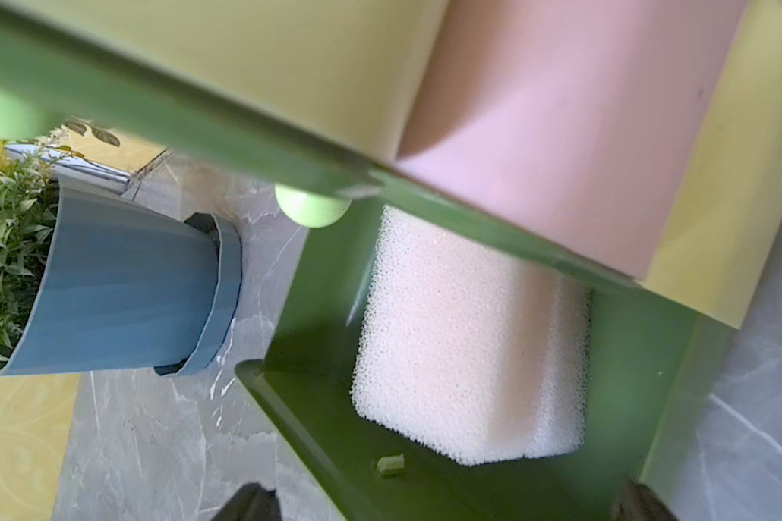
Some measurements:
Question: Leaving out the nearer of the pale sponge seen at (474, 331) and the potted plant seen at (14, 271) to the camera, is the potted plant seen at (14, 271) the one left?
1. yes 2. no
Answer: 1.

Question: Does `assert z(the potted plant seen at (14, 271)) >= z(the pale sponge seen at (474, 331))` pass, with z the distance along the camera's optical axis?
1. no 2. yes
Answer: 2.

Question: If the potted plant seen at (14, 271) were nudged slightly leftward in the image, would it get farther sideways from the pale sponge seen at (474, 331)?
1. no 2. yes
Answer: 2.

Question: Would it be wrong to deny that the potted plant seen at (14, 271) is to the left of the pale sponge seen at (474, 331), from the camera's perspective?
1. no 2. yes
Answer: 2.

